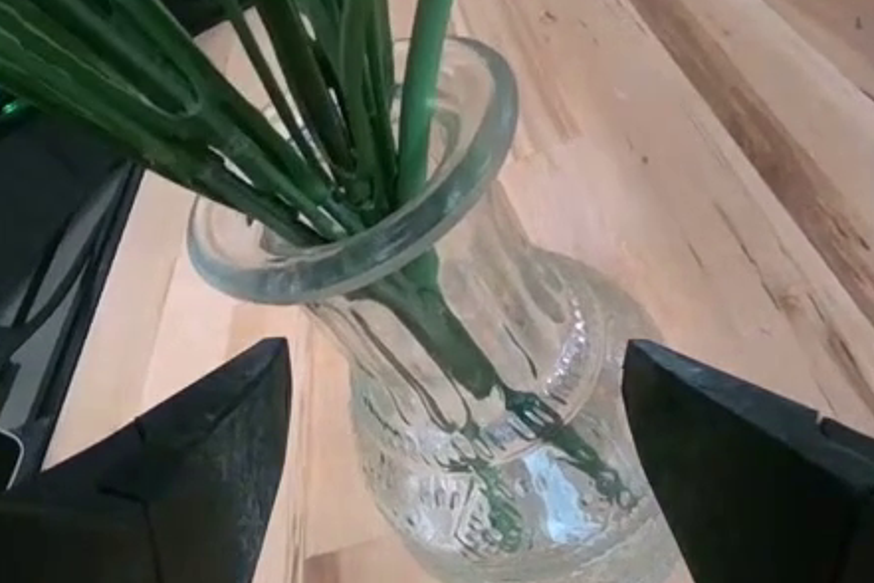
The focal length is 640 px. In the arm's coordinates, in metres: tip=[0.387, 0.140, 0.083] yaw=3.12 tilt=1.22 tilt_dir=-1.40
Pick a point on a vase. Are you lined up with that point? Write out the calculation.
Vase: at (542, 546)
Where the gripper would land if it went straight down: (596, 529)
Offset right in the picture ≈ -0.013 m
Offset up in the picture ≈ -0.003 m
Picture right, in the arm's axes = (cos(yaw), sin(yaw)) = (cos(3.12), sin(3.12)) = (-1.000, 0.022)
Picture up, in the arm's axes = (-sin(yaw), cos(yaw)) = (-0.022, -1.000)
Move = offset right · picture right + offset up · picture up = -0.013 · (-1.000, 0.022) + (-0.003) · (-0.022, -1.000) = (0.013, 0.003) m
Target = tip + move = (0.387, 0.140) + (0.013, 0.003) = (0.400, 0.143) m
Length of the move = √(0.013² + 0.003²) = 0.013 m
Lined up (within 0.02 m)? 0.013 < 0.02, so yes
